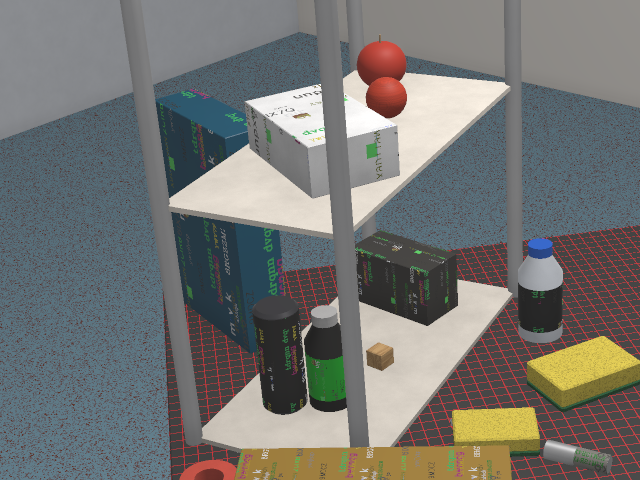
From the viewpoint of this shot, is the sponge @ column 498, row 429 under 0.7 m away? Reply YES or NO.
NO
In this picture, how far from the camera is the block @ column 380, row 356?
1.53 m
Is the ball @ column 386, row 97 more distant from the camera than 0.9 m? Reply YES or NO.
YES
